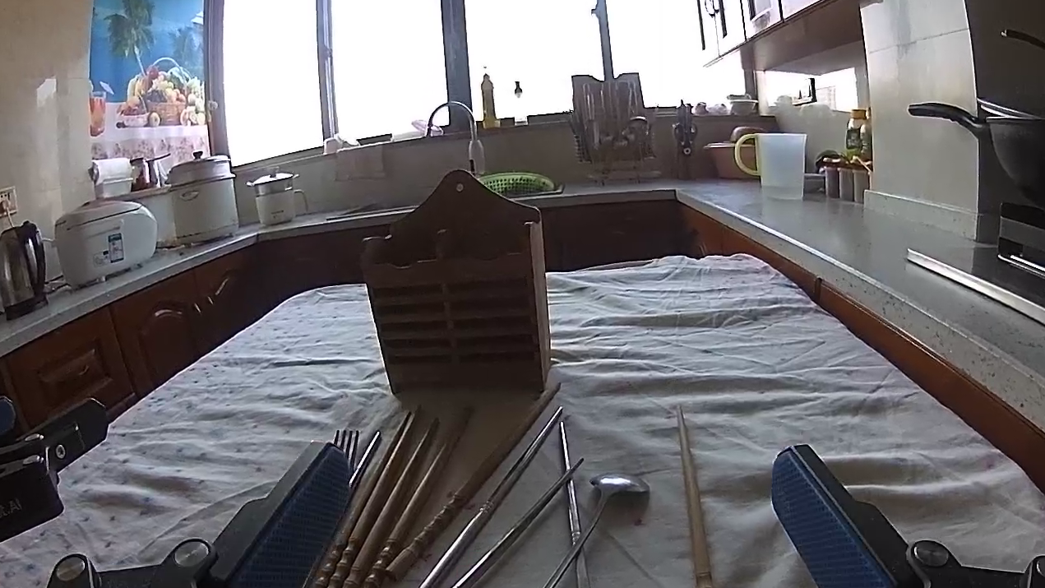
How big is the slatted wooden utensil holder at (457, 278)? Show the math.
Real size ≈ 19.3 cm
Opposite edges: (446, 176), (461, 388)
Size in the image = sqrt((461 - 446)^2 + (388 - 176)^2) = 213 px
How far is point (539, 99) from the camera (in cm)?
209.8
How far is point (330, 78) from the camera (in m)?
2.089
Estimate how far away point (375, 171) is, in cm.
201.0
